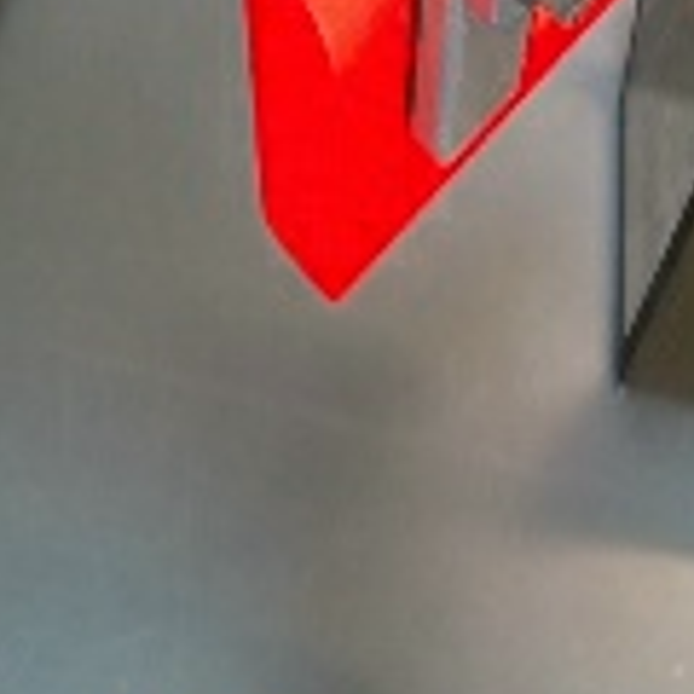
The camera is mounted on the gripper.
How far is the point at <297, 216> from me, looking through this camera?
The point at <297, 216> sits about 15 centimeters away.
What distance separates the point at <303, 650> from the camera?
Maybe 22 centimeters.
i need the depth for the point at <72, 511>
23 centimeters, roughly.
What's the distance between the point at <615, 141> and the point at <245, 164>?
About 11 centimeters, straight-line.
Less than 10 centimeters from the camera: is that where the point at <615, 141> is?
no
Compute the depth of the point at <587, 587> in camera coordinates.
That's 23 centimeters.
